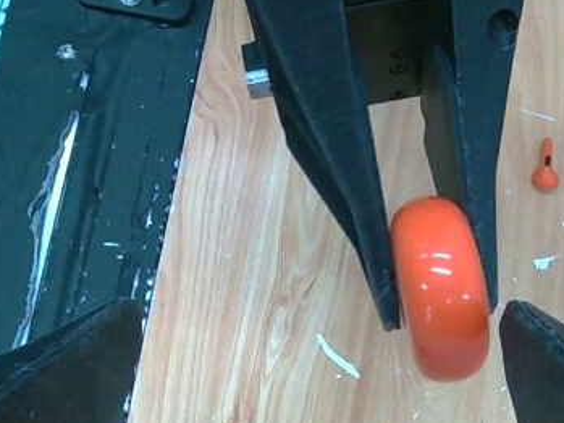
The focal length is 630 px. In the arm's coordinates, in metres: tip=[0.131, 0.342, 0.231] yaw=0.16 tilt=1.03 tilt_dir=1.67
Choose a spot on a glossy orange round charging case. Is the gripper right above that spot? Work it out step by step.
Glossy orange round charging case: pixel (441, 283)
Where the gripper would land: (292, 329)
Gap right in the image ≈ 0.031 m
Gap up in the image ≈ 0.009 m
Image right, in the arm's axes = (cos(yaw), sin(yaw)) = (cos(0.16), sin(0.16)) = (0.987, 0.159)
Image up, in the arm's axes = (-sin(yaw), cos(yaw)) = (-0.159, 0.987)
Move = gap right × image right + gap up × image up = 0.031 × (0.987, 0.159) + 0.009 × (-0.159, 0.987) = (0.029, 0.014) m
New position = tip + move = (0.131, 0.342) + (0.029, 0.014) = (0.160, 0.356) m
Distance to move = √(0.029² + 0.014²) = 0.032 m
Lined up (within 0.02 m)? 0.032 ≥ 0.02, so no
